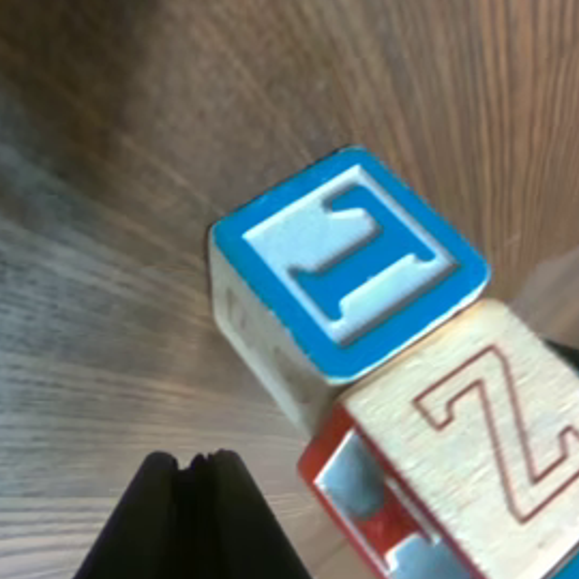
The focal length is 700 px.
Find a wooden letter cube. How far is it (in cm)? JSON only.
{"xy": [474, 459], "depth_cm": 8.4}
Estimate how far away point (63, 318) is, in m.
0.100
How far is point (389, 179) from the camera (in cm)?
10.6
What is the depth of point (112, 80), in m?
0.072
